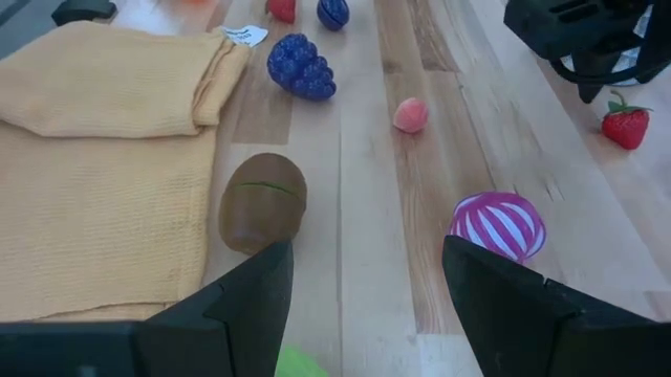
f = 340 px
Camera depth of the brown kiwi relative to the small pink ball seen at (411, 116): closer.
Considering only the image's vertical axis, the way the yellow cloth seen at (103, 195) lies from the strawberry seen at (627, 118) is down.
Taking the strawberry seen at (627, 118) as reference, the brown kiwi appears on the left side in the photo.
As seen in the photo, from the gripper the small pink ball is off to the right.
